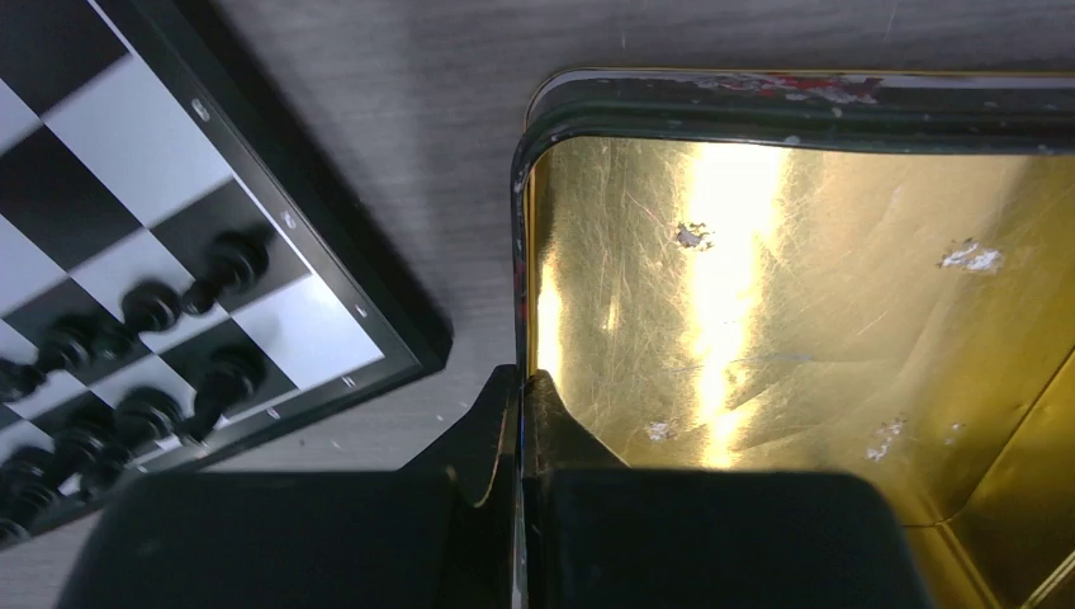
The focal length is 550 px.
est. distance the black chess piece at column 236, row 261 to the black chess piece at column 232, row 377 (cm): 4.0
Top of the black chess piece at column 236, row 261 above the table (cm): 3.9
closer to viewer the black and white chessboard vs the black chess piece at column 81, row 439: black and white chessboard
